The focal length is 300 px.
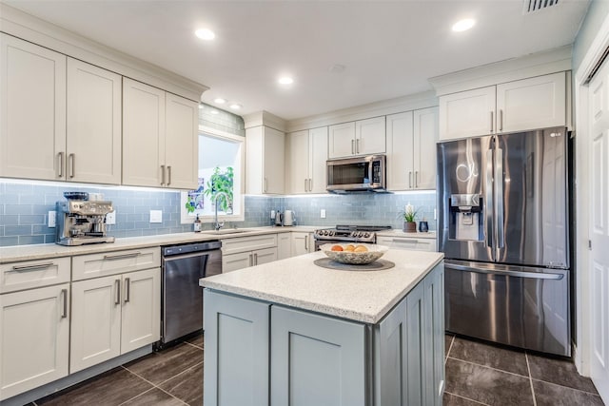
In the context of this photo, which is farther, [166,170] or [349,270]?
[166,170]

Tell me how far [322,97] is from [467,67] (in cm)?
154

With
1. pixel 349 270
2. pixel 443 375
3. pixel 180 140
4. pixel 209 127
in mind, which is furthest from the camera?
pixel 209 127

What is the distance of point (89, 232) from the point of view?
231cm

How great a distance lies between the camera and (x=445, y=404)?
6.10 feet

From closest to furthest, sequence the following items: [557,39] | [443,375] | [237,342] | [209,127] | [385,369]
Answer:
[385,369], [237,342], [443,375], [557,39], [209,127]

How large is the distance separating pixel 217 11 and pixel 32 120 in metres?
1.48

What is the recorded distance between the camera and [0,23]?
75.2 inches

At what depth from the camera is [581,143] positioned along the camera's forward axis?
7.16 ft

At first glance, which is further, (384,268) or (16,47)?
(16,47)

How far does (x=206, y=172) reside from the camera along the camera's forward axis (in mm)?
3932

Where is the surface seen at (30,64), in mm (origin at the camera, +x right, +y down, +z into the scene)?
(-1884, -957, 2045)

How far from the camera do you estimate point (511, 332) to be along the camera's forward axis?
8.38 ft

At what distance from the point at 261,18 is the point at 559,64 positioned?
2.50 metres

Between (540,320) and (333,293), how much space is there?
2406 mm

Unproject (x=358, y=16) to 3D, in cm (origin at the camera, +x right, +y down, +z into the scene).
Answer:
(37, -129, 206)

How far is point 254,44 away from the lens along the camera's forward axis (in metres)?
2.41

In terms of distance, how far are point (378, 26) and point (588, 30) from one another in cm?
140

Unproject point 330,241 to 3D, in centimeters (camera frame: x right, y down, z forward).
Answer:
(32, 48, 366)

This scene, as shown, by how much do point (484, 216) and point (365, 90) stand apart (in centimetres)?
182

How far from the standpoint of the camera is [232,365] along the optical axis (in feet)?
3.83

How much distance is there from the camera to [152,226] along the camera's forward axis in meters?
3.06

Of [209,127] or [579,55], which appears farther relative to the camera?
[209,127]
